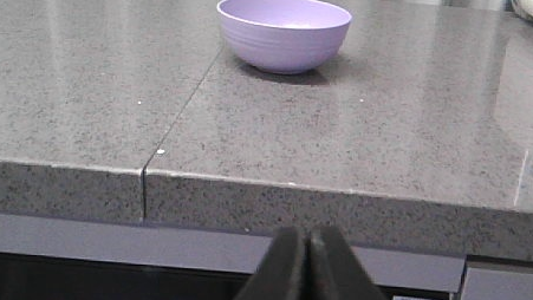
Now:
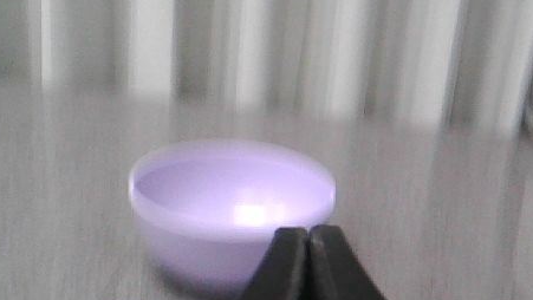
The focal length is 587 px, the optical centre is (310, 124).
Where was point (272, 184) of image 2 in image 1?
[308, 18]
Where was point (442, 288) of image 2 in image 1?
[423, 80]
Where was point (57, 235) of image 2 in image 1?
[165, 49]
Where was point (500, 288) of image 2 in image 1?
[463, 82]
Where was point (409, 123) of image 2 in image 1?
[413, 3]
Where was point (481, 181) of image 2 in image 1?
[464, 35]
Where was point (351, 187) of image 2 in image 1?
[364, 35]
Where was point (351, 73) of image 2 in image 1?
out of view
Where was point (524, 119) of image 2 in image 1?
out of view
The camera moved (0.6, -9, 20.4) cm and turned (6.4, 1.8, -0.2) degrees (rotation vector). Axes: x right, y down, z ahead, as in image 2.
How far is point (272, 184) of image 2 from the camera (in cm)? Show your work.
In image 1: (308, 18)
Lens distortion: small
With the camera's turn undone = (308, 18) rotated by (-6.4, -1.8, 0.2) degrees = (290, 85)
Parallax in y = 85 - 184 = -99 px
Pixels from centre = 85 - 124 = -39 px
Depth = (focal length * move down - pixels from centre * move ahead) / parallax = (587 * (-9) - (-39) * 20.4) / (-99) = (-5283 - (-795.6)) / (-99) = -4487.4 / (-99) = 45.3 cm
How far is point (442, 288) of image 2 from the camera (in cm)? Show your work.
In image 1: (423, 80)
Lens distortion: small
With the camera's turn undone = (423, 80) rotated by (-6.4, -1.8, 0.2) degrees = (404, 146)
Parallax in y = 146 - 288 = -142 px
Pixels from centre = 146 - 124 = 22 px
Depth = (focal length * move down - pixels from centre * move ahead) / parallax = (587 * (-9) - 22 * 20.4) / (-142) = (-5283 - 448.8) / (-142) = -5731.8 / (-142) = 40.4 cm
